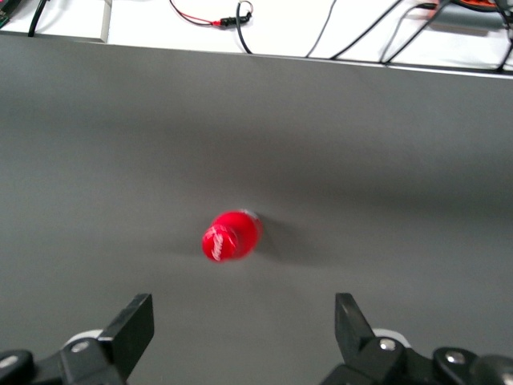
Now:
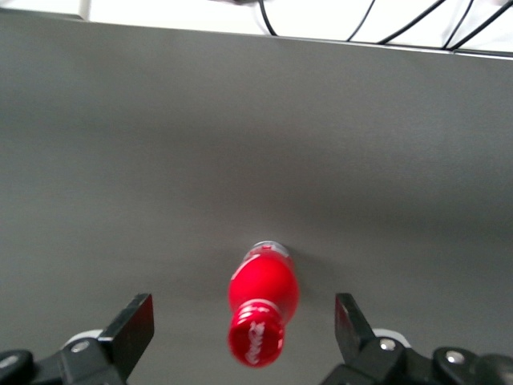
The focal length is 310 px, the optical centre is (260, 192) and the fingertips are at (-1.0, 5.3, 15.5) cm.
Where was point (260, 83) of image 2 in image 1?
[238, 90]
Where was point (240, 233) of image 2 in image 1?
[223, 204]
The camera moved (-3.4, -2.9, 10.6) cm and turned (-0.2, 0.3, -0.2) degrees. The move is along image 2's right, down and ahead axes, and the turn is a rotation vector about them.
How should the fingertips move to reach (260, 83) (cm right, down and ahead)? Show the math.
In image 1: (238, 90)
Lens distortion: small
With the camera's turn undone = (238, 90) rotated by (0.2, -0.3, 0.2) degrees = (237, 89)
Disparity in x = 237 - 260 = -23 px
Pixels from centre = 237 - 260 = -23 px
Depth = (focal length * move right - pixels from centre * move ahead) / disparity = (310 * (-3.4) - (-23) * 10.6) / (-23) = (-1054 - (-243.8)) / (-23) = -810.2 / (-23) = 35.2 cm
Right of the camera = (x - centre x) * depth / focal length = (260 - 260) * 35.2 / 310 = 0.0 cm
Down from the camera = (y - centre y) * depth / focal length = (83 - 192) * 35.2 / 310 = -12.4 cm
Offset = (right, down, depth) - fingertips = (0.0, -12.4, 35.2) - (-1.0, 5.3, 15.5) = (1.0, -17.7, 19.7) cm
Between the fingers? no
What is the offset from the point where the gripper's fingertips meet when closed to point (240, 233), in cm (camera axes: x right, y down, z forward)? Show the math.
In image 1: (223, 204)
Lens distortion: small
With the camera's turn undone = (223, 204) rotated by (0.2, -0.3, 0.2) degrees = (221, 203)
Disparity in y = 203 - 233 = -30 px
Pixels from centre = 203 - 192 = 11 px
Depth = (focal length * move down - pixels from centre * move ahead) / disparity = (310 * (-2.9) - 11 * 10.6) / (-30) = (-899 - 116.6) / (-30) = -1015.6 / (-30) = 33.9 cm
Right of the camera = (x - centre x) * depth / focal length = (240 - 260) * 33.9 / 310 = -2.2 cm
Down from the camera = (y - centre y) * depth / focal length = (233 - 192) * 33.9 / 310 = 4.5 cm
Offset = (right, down, depth) - fingertips = (-2.2, 4.5, 33.9) - (-1.0, 5.3, 15.5) = (-1.2, -0.8, 18.4) cm
Between the fingers? no
